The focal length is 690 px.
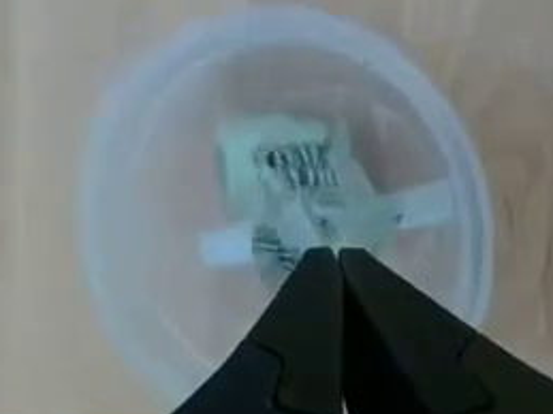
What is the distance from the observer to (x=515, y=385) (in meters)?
0.065

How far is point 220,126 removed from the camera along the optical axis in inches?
8.82

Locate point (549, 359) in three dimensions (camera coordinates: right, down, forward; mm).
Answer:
(77, 43, 200)

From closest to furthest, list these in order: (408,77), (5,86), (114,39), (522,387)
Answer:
(522,387) → (408,77) → (114,39) → (5,86)

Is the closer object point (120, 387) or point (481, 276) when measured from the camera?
point (481, 276)

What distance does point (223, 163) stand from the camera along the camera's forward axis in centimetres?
22.0

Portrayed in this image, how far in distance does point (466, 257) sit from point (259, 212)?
2.47 inches

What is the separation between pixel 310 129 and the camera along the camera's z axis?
20.8 centimetres

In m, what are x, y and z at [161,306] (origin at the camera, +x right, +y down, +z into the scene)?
(-0.041, 0.034, 0.246)

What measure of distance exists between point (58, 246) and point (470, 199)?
15.0 centimetres

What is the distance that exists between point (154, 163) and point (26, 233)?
0.064 meters

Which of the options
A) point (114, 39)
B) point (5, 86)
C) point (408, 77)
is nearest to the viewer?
point (408, 77)

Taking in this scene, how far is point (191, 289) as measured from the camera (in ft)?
0.786

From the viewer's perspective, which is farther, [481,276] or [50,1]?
[50,1]

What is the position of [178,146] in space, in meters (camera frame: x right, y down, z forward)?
(-0.033, -0.021, 0.232)

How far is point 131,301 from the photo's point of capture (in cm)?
25.0

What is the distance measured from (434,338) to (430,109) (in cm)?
13.4

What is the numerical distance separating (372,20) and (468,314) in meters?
0.091

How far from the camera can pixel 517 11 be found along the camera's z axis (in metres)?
0.185

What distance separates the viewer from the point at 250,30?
0.704 ft

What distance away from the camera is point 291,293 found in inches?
3.50

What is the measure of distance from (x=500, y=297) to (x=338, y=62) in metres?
0.083

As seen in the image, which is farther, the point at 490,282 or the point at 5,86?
the point at 5,86
